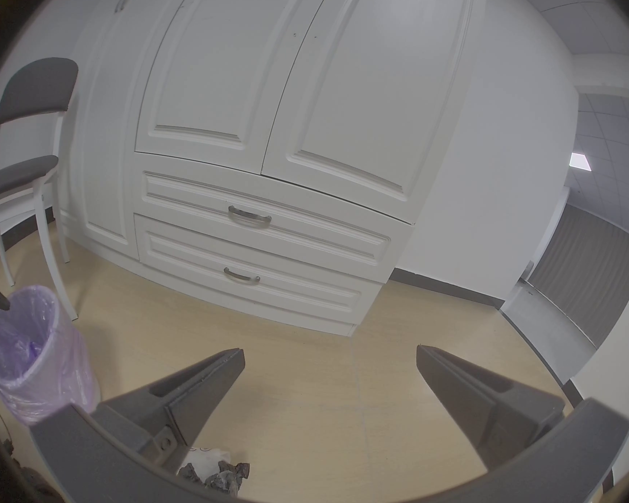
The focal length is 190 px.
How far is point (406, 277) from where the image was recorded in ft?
3.776

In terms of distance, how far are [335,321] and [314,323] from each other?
0.070 metres

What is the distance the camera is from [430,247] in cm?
104.9

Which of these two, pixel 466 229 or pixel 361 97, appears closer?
pixel 361 97

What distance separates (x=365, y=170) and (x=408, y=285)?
103.7cm

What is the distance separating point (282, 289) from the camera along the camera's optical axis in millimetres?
547

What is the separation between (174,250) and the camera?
0.501 metres

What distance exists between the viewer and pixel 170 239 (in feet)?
1.608

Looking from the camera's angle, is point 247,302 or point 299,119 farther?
point 247,302

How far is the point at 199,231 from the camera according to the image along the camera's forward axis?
468 mm

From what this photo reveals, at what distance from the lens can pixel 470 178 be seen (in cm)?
84.7

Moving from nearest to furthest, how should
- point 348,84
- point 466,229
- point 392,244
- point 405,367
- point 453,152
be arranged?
point 348,84
point 392,244
point 405,367
point 453,152
point 466,229

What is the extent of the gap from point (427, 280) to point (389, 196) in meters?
1.026

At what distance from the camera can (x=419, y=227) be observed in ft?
3.261

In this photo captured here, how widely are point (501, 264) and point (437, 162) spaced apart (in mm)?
1419

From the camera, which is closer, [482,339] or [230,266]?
[230,266]

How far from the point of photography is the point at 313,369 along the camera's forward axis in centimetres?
49.7

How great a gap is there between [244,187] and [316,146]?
0.188 meters

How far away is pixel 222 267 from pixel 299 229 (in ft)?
0.863

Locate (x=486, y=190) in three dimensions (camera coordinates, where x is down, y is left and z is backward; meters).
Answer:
(-0.390, -1.053, -0.861)

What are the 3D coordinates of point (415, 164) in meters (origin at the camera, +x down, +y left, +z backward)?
(-0.204, -0.232, -0.380)

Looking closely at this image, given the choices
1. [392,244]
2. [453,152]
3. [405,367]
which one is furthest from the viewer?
[453,152]

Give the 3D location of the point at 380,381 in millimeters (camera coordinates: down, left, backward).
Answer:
(412, -206, -501)
